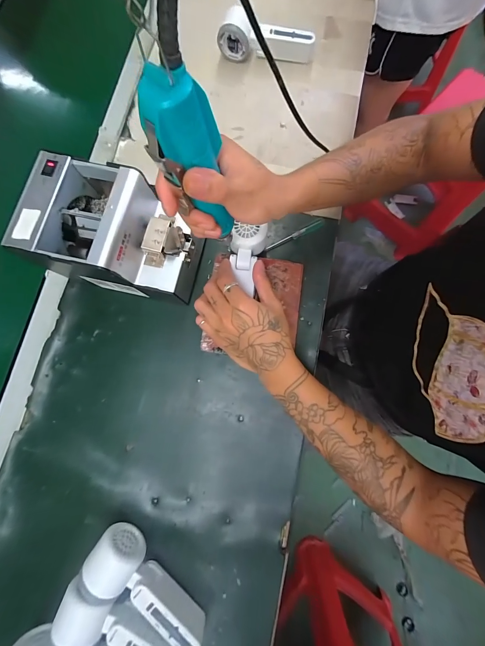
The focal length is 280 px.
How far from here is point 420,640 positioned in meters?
0.98

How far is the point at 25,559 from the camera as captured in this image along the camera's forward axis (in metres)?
0.41

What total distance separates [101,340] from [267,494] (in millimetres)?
330

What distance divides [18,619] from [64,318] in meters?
0.41

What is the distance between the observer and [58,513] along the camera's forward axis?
0.41m

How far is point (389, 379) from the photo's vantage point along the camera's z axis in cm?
45.6

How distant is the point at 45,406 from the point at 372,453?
1.482 ft

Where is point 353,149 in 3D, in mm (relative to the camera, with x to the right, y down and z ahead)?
(133, -210, 309)

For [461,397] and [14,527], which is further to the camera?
[14,527]

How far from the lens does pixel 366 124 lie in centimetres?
80.0

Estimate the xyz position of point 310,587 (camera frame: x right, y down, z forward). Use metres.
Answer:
(0.209, 0.780, 0.880)

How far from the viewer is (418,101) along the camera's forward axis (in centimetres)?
112.3

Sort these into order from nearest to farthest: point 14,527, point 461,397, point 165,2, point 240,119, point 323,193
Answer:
point 165,2, point 461,397, point 323,193, point 14,527, point 240,119

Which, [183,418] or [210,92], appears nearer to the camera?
[183,418]

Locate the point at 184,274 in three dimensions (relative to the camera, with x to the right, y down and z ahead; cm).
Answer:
(-8.8, -7.8, 42.7)

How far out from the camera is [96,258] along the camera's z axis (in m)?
0.30

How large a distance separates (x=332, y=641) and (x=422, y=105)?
1918 millimetres

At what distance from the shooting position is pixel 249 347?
0.34 metres

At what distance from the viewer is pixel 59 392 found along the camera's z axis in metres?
0.43

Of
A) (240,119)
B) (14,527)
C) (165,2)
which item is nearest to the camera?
(165,2)

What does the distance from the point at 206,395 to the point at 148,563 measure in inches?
8.28

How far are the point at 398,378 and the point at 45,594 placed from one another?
1.962ft

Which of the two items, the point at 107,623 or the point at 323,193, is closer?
the point at 323,193
